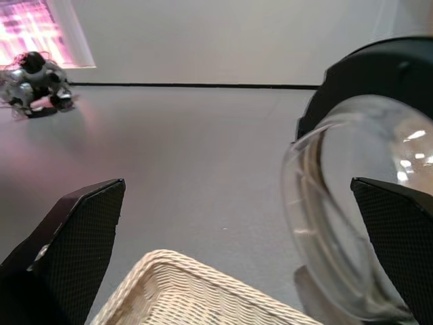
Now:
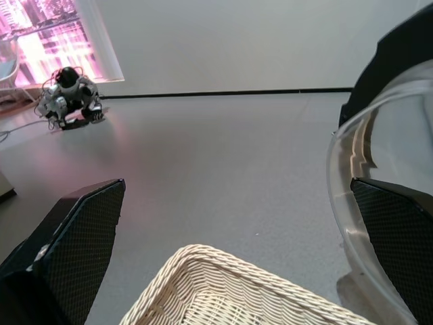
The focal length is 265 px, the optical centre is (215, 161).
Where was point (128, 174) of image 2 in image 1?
[101, 167]
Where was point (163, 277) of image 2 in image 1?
[130, 281]
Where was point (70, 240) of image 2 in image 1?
on the gripper
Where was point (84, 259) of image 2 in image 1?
on the gripper
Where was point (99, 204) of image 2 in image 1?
on the gripper
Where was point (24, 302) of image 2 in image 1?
on the gripper
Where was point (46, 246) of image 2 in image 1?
on the gripper
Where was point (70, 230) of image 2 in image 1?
on the gripper
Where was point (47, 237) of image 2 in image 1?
on the gripper
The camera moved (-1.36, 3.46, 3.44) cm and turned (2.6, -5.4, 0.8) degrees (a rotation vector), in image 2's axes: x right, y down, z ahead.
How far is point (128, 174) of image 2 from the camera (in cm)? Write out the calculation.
Same point in image 1: (101, 167)
Lens distortion: small
Without the rotation = (101, 167) rotated by (-2.6, 5.4, -0.8) degrees = (129, 180)
Parallax in y = 180 - 174 = 6 px, too small to triangulate
Depth by eye: about 132.5 cm
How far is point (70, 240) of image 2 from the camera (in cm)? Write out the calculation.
Same point in image 1: it moves with the camera, so can't triangulate
Depth by eye: about 6.7 cm
